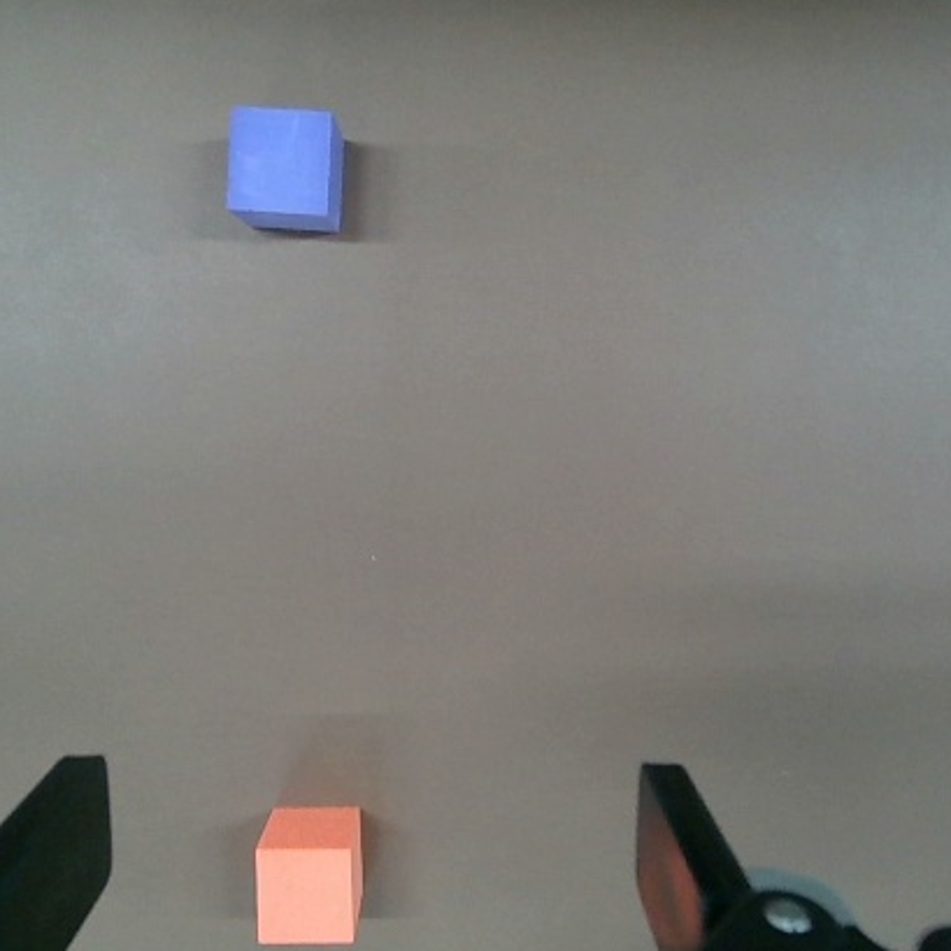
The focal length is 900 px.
Before I do anything, I need to know how wide the orange block at (310, 875) is. Report lengths in cm. 6.9 centimeters
The purple block at (284, 168) — depth (cm)? 52.9 centimeters
